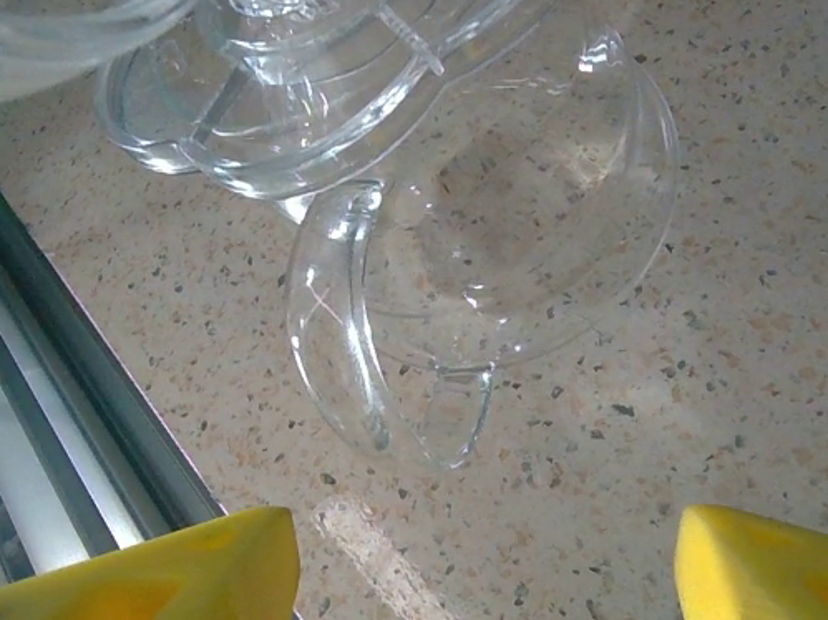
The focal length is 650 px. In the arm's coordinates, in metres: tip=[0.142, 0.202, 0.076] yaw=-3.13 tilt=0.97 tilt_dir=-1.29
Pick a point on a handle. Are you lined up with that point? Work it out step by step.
Handle: at (331, 332)
Spot straight below the gripper: (593, 568)
Gap right in the image ≈ -0.076 m
Gap up in the image ≈ 0.072 m
Image right, in the arm's axes = (cos(yaw), sin(yaw)) = (cos(-3.13), sin(-3.13)) = (-1.000, -0.012)
Image up, in the arm's axes = (-sin(yaw), cos(yaw)) = (0.012, -1.000)
Move = gap right × image right + gap up × image up = -0.076 × (-1.000, -0.012) + 0.072 × (0.012, -1.000) = (0.077, -0.071) m
Goal = tip + move = (0.142, 0.202) + (0.077, -0.071) = (0.219, 0.131) m
Distance to move = √(0.077² + (-0.071)²) = 0.105 m
Lined up (within 0.02 m)? 0.105 ≥ 0.02, so no
